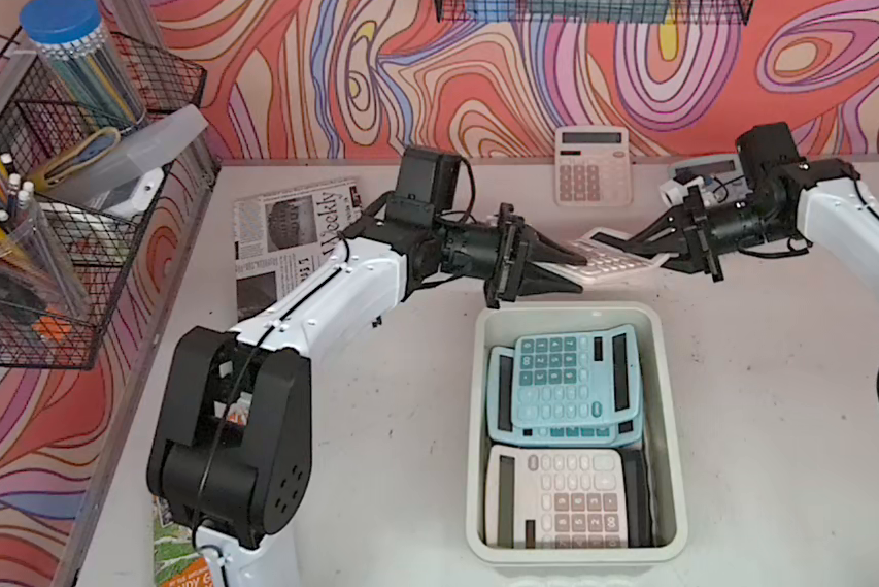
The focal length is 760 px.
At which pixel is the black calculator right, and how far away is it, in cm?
(637, 476), 81.3 cm
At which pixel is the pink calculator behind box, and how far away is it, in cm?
(535, 495), 79.8 cm
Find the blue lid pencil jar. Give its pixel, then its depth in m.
(66, 25), 0.702 m
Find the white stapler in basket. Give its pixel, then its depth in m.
(125, 185), 0.737 m
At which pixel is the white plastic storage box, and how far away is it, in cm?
(575, 464), 82.0 cm
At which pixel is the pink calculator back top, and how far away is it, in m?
(600, 156), 1.204 m
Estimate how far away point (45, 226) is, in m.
0.67
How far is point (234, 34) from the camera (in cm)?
108.0
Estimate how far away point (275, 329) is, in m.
0.54
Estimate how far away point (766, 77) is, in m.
1.15
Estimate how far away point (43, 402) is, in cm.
86.3
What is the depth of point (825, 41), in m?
1.11
